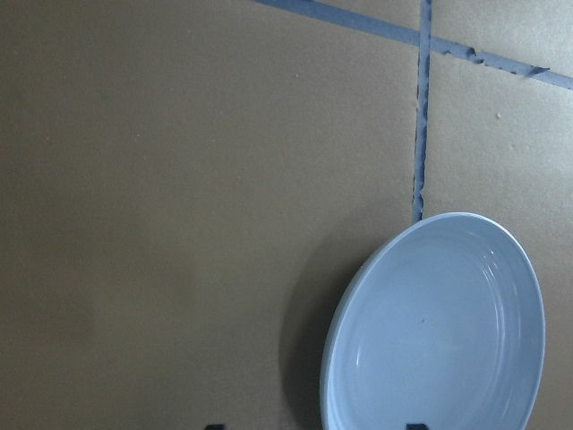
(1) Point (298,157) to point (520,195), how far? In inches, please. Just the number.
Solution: 8.2
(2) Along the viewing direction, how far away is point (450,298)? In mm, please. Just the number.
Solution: 299
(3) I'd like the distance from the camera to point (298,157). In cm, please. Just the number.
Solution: 24.2
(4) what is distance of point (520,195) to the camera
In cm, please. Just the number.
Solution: 33.8
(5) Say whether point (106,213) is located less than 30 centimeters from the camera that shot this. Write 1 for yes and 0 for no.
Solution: 1
